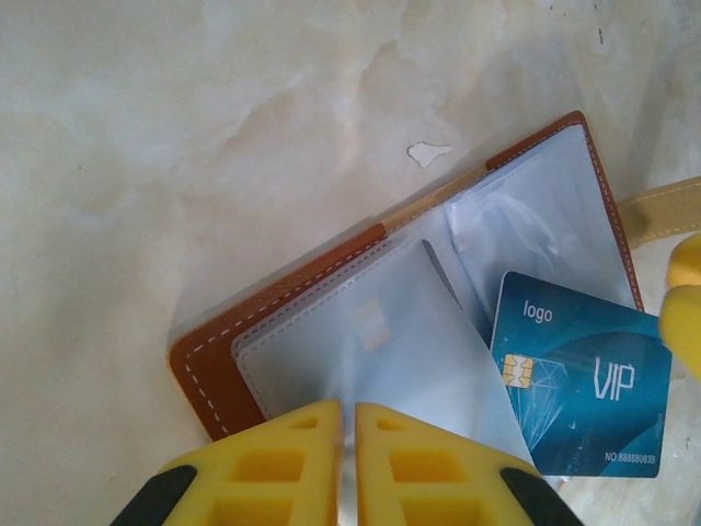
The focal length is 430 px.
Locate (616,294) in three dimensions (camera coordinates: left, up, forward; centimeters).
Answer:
(-10.0, -1.0, 15.6)

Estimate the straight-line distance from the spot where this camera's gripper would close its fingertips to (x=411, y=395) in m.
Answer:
0.020

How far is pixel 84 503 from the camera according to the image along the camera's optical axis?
0.075m

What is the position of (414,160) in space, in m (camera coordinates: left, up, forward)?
(-0.020, 0.029, 0.118)

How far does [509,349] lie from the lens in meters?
0.116

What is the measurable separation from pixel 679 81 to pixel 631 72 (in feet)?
0.159

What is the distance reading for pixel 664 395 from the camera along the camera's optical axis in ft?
0.476

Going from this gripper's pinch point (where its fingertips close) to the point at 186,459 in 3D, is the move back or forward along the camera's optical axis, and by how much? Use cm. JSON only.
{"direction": "back", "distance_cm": 2.7}

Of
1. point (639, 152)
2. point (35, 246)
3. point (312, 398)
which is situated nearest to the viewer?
point (35, 246)

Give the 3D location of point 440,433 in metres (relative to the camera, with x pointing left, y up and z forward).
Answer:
(-0.017, -0.029, 0.075)

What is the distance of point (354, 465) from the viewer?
9.7cm

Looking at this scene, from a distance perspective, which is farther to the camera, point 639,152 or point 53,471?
point 639,152

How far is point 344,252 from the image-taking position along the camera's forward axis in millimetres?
104

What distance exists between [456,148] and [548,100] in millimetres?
53

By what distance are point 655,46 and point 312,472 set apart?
0.240 metres

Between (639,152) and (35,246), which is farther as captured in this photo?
(639,152)

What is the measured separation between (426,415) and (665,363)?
96 millimetres

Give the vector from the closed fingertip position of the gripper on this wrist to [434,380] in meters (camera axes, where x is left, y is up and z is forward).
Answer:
(-0.022, 0.005, 0.015)

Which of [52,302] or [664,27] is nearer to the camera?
[52,302]

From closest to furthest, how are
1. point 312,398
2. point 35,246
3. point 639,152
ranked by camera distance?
point 35,246 < point 312,398 < point 639,152

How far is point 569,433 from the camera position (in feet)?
0.412

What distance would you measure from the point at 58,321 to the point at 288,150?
0.057 meters

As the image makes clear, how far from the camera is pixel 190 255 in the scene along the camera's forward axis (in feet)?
0.283

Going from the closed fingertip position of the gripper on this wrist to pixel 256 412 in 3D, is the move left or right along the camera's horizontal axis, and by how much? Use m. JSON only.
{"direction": "left", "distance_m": 0.019}

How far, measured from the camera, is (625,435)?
13.7cm

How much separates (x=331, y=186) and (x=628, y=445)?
0.415 ft

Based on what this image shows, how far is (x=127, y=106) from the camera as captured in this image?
0.081m
